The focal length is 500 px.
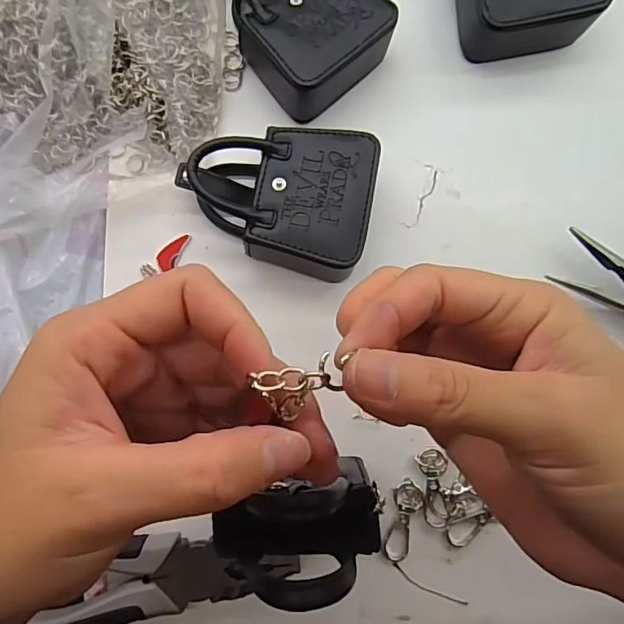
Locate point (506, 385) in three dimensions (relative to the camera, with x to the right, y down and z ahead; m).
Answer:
(0.049, 0.019, 0.132)

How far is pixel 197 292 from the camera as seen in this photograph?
0.465 feet

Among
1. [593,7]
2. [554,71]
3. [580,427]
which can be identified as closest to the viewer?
[580,427]

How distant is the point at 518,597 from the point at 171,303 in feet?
0.799

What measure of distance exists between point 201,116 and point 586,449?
0.261m

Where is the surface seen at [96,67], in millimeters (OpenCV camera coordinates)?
(-127, -144, 283)

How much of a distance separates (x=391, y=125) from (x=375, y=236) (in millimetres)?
72

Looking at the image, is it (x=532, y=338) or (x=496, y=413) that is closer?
(x=496, y=413)

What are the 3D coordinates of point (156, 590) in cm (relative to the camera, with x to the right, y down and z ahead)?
(-7.7, 13.6, 24.1)

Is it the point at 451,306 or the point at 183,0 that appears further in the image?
the point at 183,0

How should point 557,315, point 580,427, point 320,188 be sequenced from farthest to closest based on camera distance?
point 320,188, point 557,315, point 580,427

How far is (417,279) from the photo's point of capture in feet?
0.501

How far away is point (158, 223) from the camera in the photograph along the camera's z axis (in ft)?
0.946

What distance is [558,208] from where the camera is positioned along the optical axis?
0.309m

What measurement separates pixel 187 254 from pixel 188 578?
17.2 centimetres

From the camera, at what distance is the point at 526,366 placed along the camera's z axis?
0.500 ft

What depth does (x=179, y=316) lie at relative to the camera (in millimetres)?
143

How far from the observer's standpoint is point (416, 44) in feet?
1.041

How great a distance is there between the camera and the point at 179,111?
28.5 cm

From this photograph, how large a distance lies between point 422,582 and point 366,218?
0.630ft

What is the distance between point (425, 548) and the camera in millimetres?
270

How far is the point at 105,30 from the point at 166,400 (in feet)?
0.789

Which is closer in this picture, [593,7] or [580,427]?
[580,427]
